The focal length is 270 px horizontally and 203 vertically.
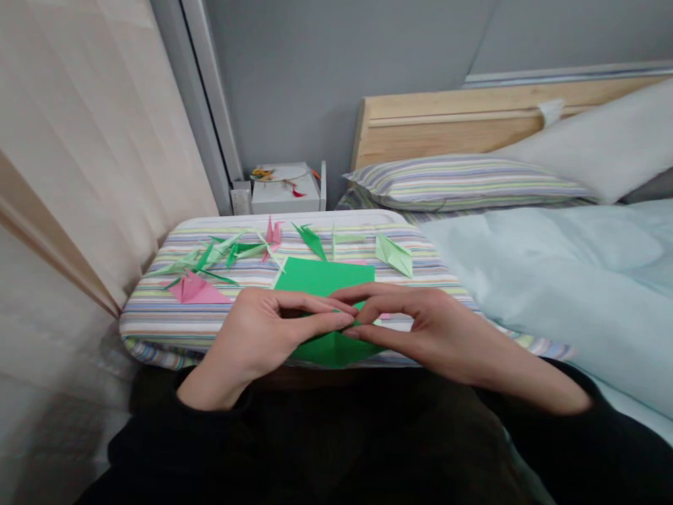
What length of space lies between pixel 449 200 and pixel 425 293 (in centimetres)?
85.0

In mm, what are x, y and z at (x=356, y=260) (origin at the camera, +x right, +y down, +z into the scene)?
(32, 18, 475)

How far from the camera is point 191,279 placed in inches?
13.82

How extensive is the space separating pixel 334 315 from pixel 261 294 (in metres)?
0.062

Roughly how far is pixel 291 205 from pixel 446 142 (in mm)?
837

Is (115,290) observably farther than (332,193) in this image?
No

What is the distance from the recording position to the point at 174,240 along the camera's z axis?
1.585 ft

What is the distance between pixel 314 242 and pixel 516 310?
0.397m

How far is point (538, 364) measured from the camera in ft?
0.660

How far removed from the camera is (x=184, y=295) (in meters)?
0.340

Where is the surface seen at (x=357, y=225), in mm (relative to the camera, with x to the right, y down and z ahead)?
(40, -75, 584)

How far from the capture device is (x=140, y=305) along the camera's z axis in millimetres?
338

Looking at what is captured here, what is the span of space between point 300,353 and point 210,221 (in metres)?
0.468

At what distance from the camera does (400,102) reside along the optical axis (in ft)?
3.781

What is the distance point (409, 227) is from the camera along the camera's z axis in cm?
57.7

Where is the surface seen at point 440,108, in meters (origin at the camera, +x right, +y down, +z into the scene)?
(0.393, -0.757, 1.205)

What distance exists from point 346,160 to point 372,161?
0.151 m

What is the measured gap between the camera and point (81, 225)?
0.868 ft

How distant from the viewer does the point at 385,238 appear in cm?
51.3
